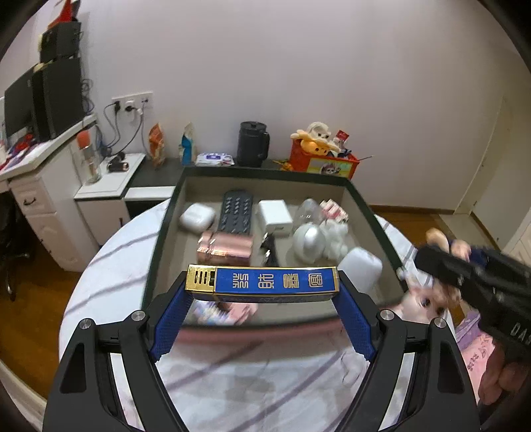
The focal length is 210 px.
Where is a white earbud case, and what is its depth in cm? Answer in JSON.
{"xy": [197, 218], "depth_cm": 26.4}
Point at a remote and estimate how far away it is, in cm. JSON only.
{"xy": [236, 213], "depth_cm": 28.4}
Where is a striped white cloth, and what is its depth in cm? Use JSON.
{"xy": [110, 266], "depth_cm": 20.7}
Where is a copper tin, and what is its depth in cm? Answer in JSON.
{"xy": [226, 248], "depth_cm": 19.0}
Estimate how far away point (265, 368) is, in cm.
15.9
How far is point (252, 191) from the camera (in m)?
0.33
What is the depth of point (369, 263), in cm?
19.9
